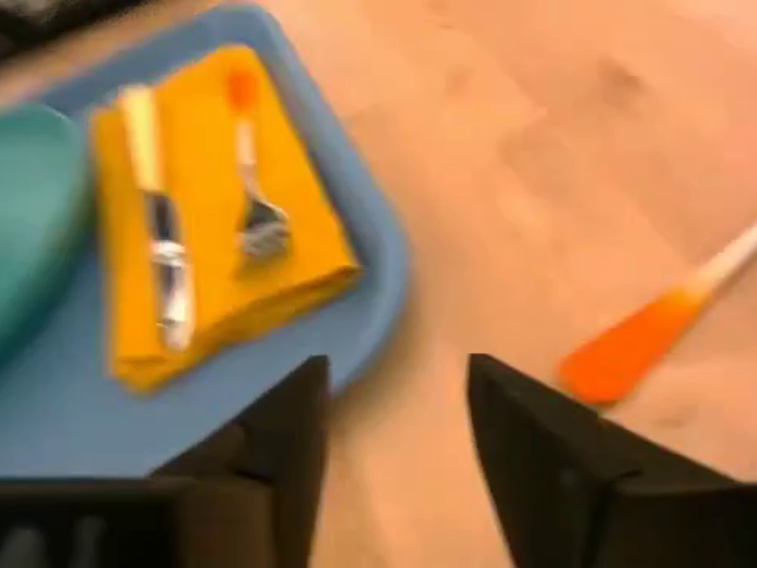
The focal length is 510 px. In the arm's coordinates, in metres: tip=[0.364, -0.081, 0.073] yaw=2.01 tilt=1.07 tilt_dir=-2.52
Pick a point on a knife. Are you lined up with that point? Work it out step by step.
Knife: at (161, 237)
Spot straight below the gripper: (454, 485)
Error right in the picture ≈ -0.128 m
Error up in the picture ≈ 0.128 m
Picture right, in the arm's axes = (cos(yaw), sin(yaw)) = (cos(2.01), sin(2.01)) = (-0.425, 0.905)
Picture up, in the arm's axes = (-sin(yaw), cos(yaw)) = (-0.905, -0.425)
Move = error right · picture right + error up · picture up = -0.128 · (-0.425, 0.905) + 0.128 · (-0.905, -0.425) = (-0.061, -0.170) m
New position = tip + move = (0.364, -0.081) + (-0.061, -0.170) = (0.303, -0.251) m
Length of the move = √((-0.061)² + (-0.170)²) = 0.181 m
Lined up (within 0.02 m)? 0.181 ≥ 0.02, so no
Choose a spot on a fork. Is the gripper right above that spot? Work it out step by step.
Fork: at (254, 202)
Spot straight below the gripper: (454, 485)
Error right in the picture ≈ -0.076 m
Error up in the picture ≈ 0.135 m
Picture right, in the arm's axes = (cos(yaw), sin(yaw)) = (cos(2.01), sin(2.01)) = (-0.425, 0.905)
Picture up, in the arm's axes = (-sin(yaw), cos(yaw)) = (-0.905, -0.425)
Move = error right · picture right + error up · picture up = -0.076 · (-0.425, 0.905) + 0.135 · (-0.905, -0.425) = (-0.090, -0.126) m
New position = tip + move = (0.364, -0.081) + (-0.090, -0.126) = (0.274, -0.207) m
Length of the move = √((-0.090)² + (-0.126)²) = 0.155 m
Lined up (within 0.02 m)? 0.155 ≥ 0.02, so no
